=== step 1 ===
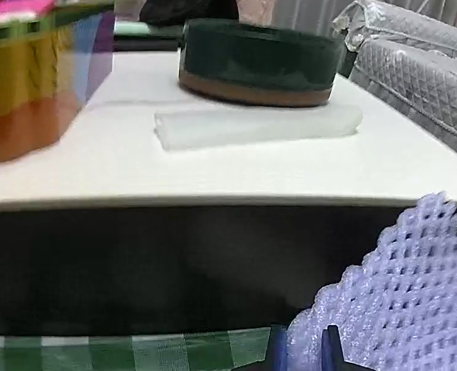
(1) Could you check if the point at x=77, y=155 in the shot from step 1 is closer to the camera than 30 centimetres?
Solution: Yes
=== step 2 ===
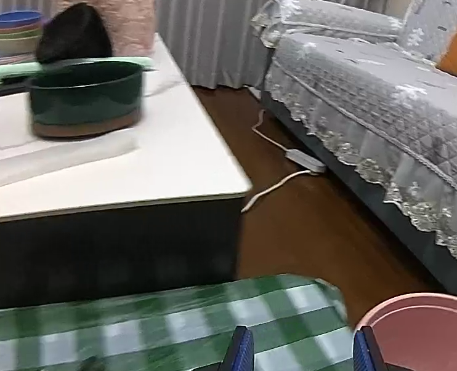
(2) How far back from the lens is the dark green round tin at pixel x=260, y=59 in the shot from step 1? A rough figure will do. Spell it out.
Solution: Twenty-eight centimetres
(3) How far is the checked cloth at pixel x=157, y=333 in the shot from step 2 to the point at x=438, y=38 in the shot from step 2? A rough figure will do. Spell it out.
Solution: One hundred seventy-one centimetres
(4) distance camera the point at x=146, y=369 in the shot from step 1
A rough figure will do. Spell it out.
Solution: Nineteen centimetres
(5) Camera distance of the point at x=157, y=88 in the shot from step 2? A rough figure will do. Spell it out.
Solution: Fifty-seven centimetres
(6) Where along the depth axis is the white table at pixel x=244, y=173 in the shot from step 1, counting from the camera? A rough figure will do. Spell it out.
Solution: Nineteen centimetres
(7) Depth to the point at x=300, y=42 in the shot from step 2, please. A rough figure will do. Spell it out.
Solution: One hundred thirty-six centimetres
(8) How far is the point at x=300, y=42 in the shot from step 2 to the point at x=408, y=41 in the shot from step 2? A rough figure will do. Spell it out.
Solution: Sixty-six centimetres
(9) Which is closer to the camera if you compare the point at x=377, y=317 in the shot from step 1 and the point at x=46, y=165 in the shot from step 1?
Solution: The point at x=377, y=317 in the shot from step 1
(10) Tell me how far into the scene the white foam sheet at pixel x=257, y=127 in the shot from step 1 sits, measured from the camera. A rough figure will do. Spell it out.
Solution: Twenty-three centimetres
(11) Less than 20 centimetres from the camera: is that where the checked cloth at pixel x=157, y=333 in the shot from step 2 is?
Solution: No
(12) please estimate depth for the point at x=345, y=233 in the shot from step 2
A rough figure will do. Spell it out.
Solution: Ninety-seven centimetres
